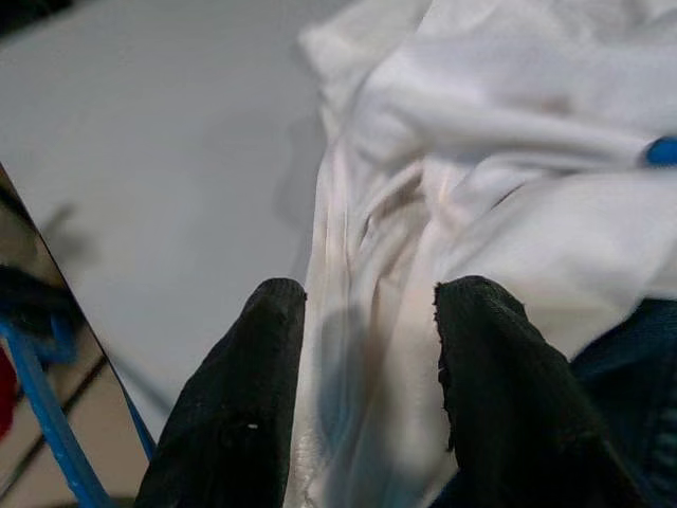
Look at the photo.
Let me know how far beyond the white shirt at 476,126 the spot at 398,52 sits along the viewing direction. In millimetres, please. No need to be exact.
Approx. 26 mm.
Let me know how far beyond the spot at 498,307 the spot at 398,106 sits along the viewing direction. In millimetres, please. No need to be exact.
Approx. 88 mm.
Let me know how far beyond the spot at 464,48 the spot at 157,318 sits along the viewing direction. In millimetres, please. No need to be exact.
Approx. 47 mm.
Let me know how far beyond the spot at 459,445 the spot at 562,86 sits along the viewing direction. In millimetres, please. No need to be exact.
Approx. 58 mm.
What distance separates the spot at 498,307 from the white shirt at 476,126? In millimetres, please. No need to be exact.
Approx. 89 mm.
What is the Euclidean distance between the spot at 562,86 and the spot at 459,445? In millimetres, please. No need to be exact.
Approx. 115 mm.
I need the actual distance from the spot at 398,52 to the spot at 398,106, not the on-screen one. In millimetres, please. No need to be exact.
Approx. 25 mm.
